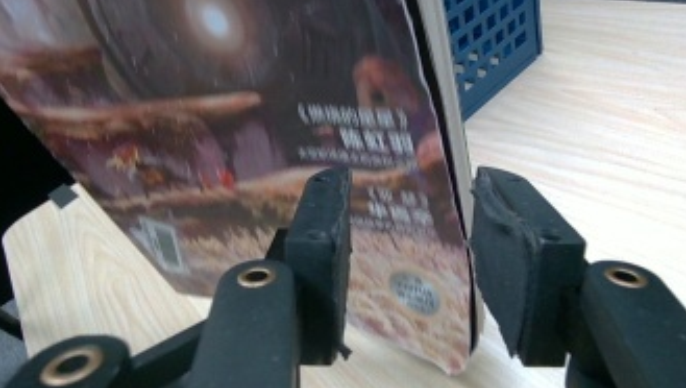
Question: What's the distance from my viewpoint to the surface at x=149, y=126? Use millimetres. Return JSON.
Answer: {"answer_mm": 192}

Question: Along the viewing direction, how far away is the surface at x=301, y=3? Use millimetres. Return JSON.
Answer: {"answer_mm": 124}

Question: So how far is the surface at x=149, y=126 from the surface at x=224, y=213? Use millimetres. Return JSON.
Answer: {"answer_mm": 50}

